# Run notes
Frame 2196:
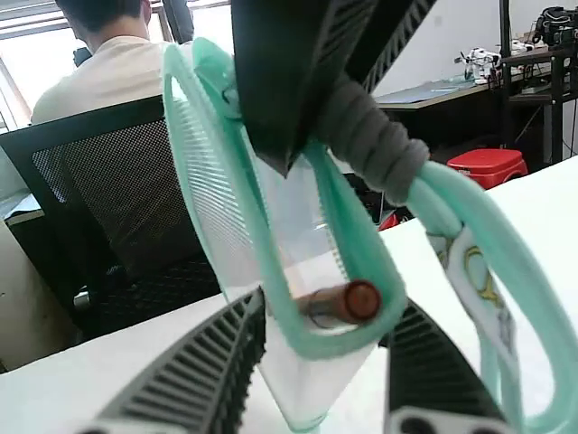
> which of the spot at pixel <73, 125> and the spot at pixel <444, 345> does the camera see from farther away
spot at pixel <73, 125>
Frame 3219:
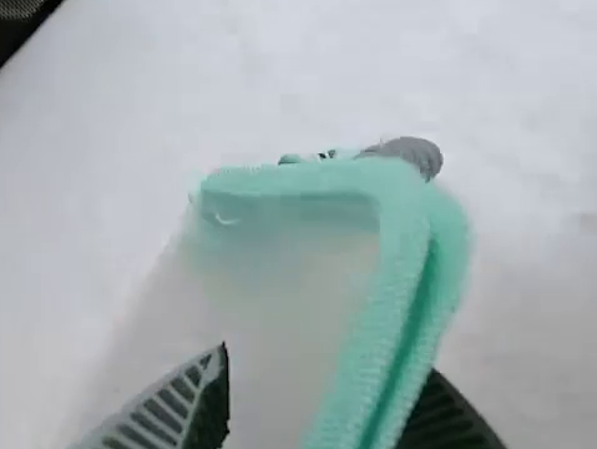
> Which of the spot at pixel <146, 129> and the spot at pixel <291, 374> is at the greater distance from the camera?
spot at pixel <146, 129>
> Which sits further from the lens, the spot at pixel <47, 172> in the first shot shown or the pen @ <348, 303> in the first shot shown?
spot at pixel <47, 172> in the first shot shown
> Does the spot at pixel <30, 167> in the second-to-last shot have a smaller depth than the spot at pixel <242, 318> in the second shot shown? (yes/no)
no
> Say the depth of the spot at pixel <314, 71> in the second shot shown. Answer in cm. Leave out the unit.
26.9
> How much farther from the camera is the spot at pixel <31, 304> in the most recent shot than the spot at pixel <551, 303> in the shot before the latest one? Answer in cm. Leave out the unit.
16.7
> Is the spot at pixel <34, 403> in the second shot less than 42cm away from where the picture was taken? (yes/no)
yes
